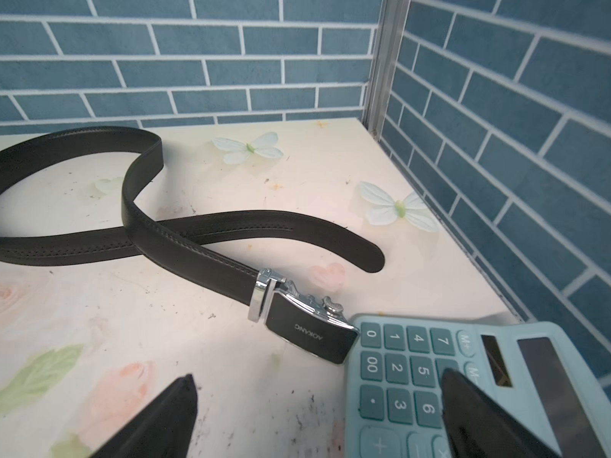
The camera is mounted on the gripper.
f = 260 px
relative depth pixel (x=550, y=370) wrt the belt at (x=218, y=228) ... -9.6 cm
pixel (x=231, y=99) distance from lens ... 45.2 cm
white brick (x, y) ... no white brick in this image
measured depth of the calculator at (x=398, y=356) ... 18.6 cm
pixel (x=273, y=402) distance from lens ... 17.4 cm
